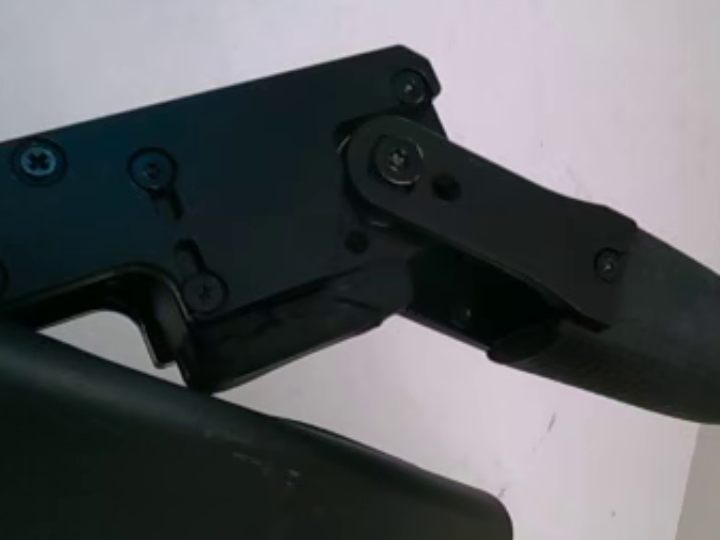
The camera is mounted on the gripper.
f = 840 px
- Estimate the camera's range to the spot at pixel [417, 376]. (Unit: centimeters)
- 31.3 cm, roughly.
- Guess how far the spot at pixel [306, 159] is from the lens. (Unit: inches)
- Looks like 3.3 in.
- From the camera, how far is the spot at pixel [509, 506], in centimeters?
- About 35.6 cm from the camera.
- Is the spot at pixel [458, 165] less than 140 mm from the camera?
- Yes
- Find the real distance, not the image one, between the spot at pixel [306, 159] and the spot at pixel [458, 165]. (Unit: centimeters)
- Straight line: 1.6 cm.
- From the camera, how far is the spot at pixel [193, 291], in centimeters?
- Looks like 7.7 cm.
